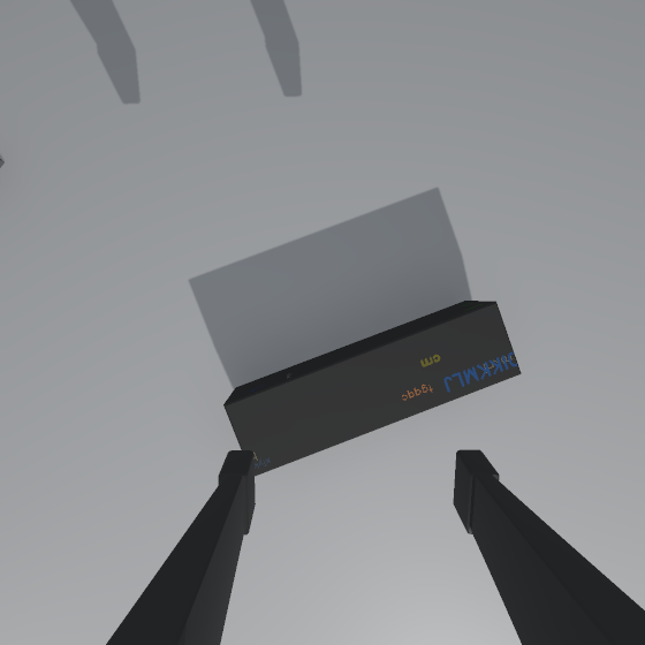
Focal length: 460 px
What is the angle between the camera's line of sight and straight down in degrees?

4°.

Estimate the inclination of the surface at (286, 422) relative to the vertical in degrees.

90°.

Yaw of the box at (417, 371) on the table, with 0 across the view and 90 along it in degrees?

21°.

